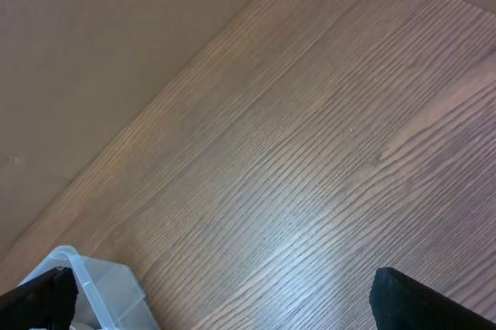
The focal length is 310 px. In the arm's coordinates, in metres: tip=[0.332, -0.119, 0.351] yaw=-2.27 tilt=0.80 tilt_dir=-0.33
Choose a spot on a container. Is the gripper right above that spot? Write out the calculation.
Container: at (111, 310)
Going straight down, the gripper lands at: (313, 273)
Gap right in the picture ≈ -0.234 m
Gap up in the picture ≈ -0.045 m
Picture right, in the arm's axes = (cos(yaw), sin(yaw)) = (cos(-2.27), sin(-2.27)) = (-0.644, -0.765)
Picture up, in the arm's axes = (-sin(yaw), cos(yaw)) = (0.765, -0.644)
Move = gap right × picture right + gap up × picture up = -0.234 × (-0.644, -0.765) + (-0.045) × (0.765, -0.644) = (0.116, 0.208) m
Target = tip + move = (0.332, -0.119) + (0.116, 0.208) = (0.448, 0.089) m
Length of the move = √(0.116² + 0.208²) = 0.238 m
Lined up (within 0.02 m)? 0.238 ≥ 0.02, so no
